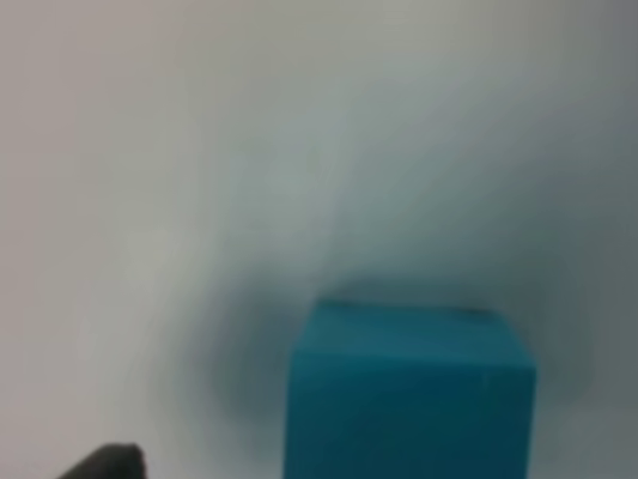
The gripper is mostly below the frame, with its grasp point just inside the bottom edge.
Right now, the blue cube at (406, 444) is 7 mm from the gripper tips.
